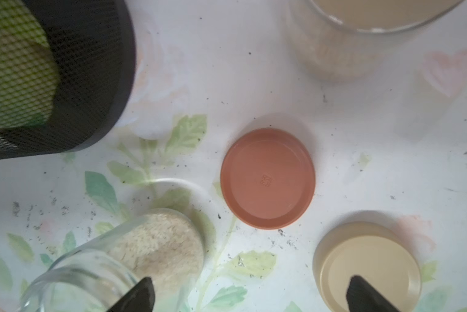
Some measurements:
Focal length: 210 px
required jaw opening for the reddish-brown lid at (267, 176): 8.0 cm
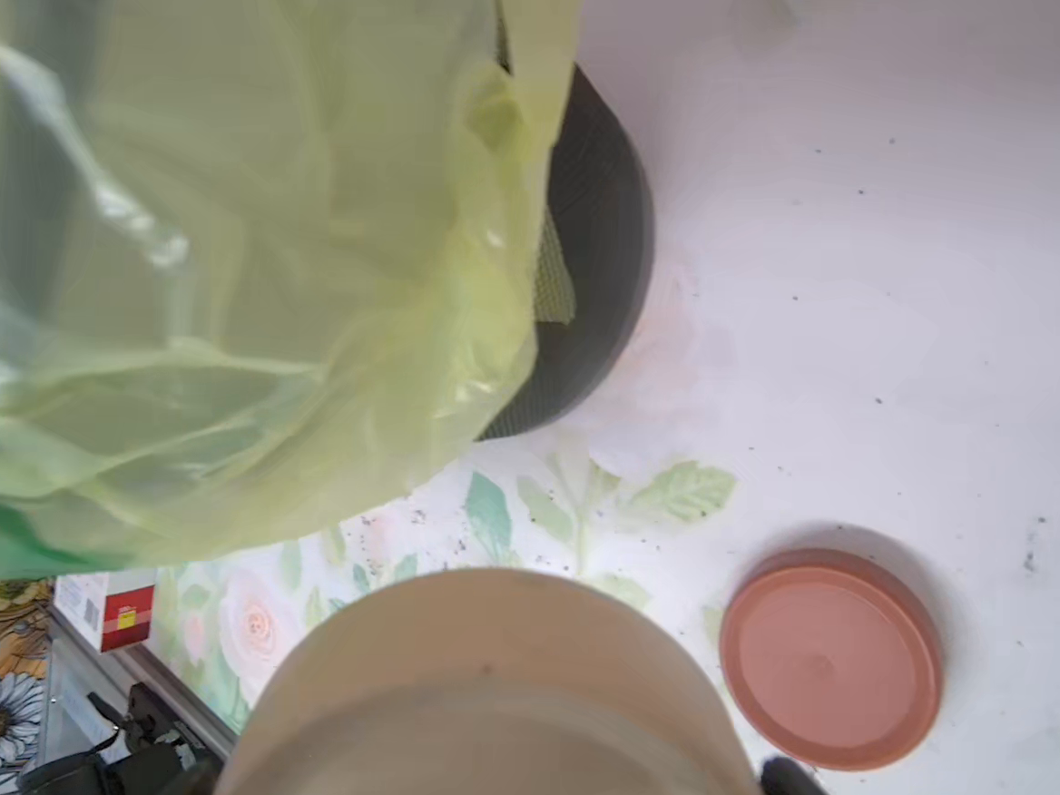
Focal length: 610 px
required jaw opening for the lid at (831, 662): 8.4 cm
